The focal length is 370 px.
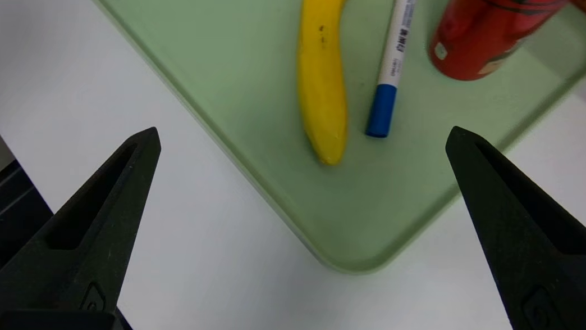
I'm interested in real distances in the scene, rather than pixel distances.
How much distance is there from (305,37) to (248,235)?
0.153m

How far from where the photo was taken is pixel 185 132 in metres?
0.294

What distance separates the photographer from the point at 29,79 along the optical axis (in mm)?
309

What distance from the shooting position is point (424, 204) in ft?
0.898

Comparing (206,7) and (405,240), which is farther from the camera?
(206,7)

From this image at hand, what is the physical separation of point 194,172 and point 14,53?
0.687 ft

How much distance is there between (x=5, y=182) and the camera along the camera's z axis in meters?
0.419

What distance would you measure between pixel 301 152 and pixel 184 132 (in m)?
0.097

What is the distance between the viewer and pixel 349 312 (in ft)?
0.866

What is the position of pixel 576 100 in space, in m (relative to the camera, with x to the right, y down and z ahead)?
(0.212, -0.048, 0.283)

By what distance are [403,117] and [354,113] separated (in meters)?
0.038

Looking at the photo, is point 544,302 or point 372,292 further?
point 372,292

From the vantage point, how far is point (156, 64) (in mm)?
304

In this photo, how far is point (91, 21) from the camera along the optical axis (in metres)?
0.316

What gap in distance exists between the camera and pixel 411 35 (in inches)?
11.69

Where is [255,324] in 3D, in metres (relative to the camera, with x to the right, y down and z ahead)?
(-0.027, 0.115, 0.265)

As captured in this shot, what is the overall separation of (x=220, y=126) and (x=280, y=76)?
6.4 centimetres

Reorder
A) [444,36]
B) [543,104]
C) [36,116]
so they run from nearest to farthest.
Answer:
[444,36] → [543,104] → [36,116]

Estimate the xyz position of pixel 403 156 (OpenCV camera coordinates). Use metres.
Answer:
(0.083, -0.007, 0.280)

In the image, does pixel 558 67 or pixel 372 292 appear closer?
pixel 372 292

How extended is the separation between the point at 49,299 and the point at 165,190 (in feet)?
0.768

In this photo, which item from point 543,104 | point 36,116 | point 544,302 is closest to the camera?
point 544,302

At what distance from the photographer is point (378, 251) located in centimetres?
27.0
